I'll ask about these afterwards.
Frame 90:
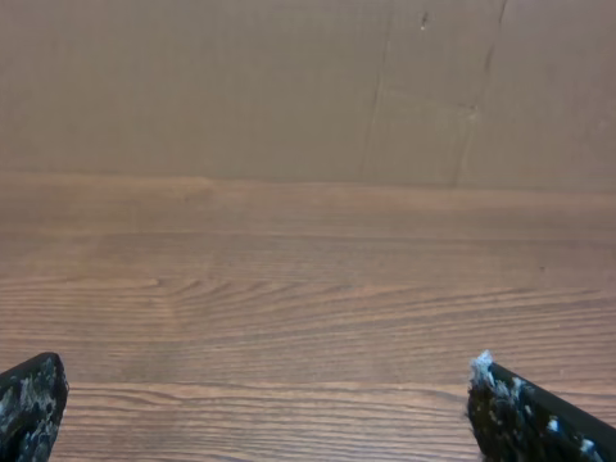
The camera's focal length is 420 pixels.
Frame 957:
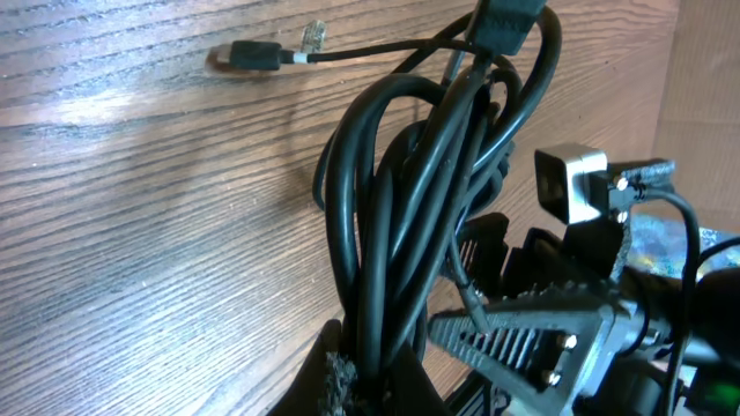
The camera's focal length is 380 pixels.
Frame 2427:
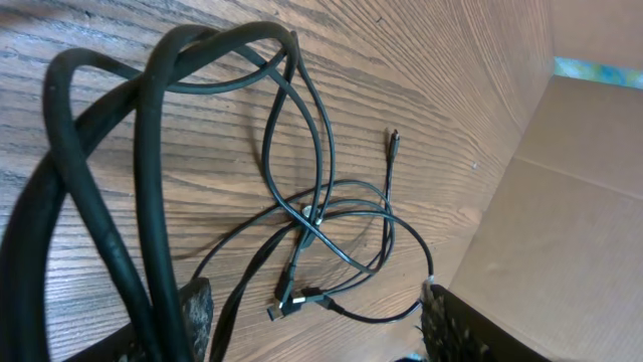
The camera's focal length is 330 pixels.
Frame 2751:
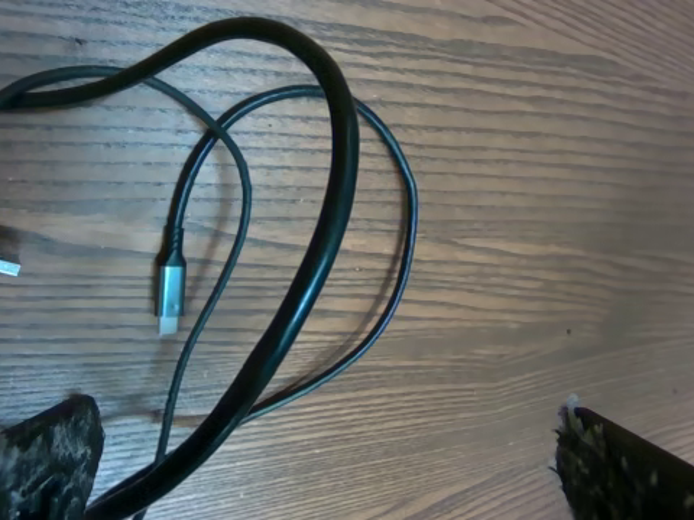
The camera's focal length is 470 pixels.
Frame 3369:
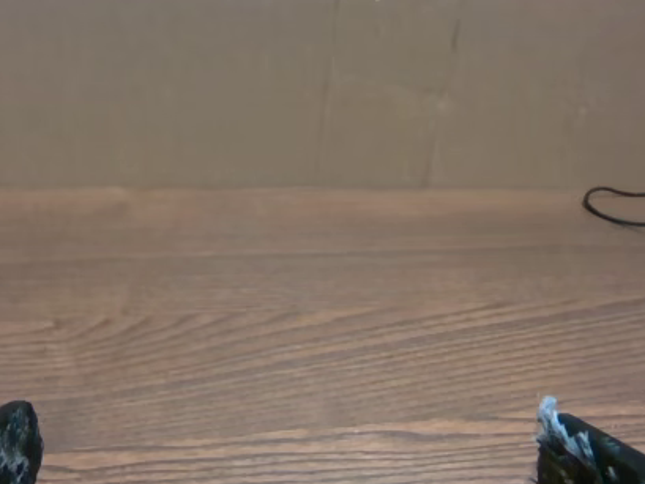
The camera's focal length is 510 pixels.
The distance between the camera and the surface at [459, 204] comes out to 0.637m.
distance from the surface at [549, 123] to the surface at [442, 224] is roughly 0.227m
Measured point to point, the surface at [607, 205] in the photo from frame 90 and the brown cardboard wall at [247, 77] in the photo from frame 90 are 0.552m apart.
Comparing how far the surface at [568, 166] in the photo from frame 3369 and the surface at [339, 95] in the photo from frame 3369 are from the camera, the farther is the surface at [568, 166] in the photo from frame 3369.
